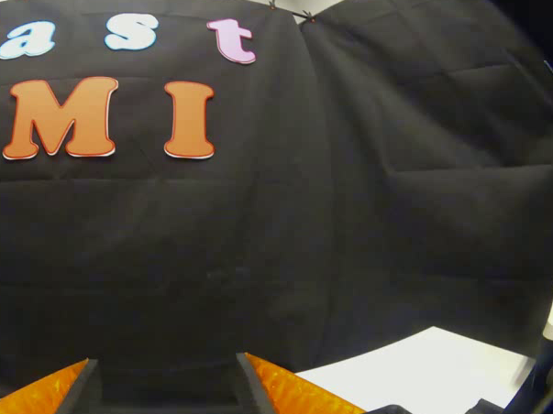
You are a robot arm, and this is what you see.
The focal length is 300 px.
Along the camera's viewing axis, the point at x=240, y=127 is 110.5 cm out.
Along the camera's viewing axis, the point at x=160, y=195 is 97.3 cm out.
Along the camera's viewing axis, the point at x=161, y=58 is 96.7 cm out.
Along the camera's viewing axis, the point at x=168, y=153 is 98.2 cm out.
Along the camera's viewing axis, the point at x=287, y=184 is 117.3 cm out.
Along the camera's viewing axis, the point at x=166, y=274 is 98.3 cm out.
